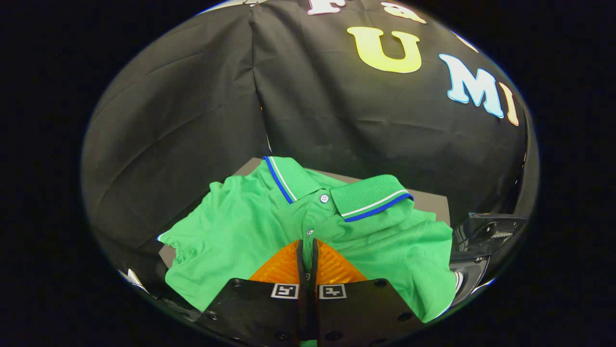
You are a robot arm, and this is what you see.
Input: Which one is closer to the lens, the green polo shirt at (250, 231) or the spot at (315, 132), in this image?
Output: The green polo shirt at (250, 231)
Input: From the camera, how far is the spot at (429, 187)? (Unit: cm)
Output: 66.5cm
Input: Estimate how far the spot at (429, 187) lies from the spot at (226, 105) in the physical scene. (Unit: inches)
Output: 42.3in
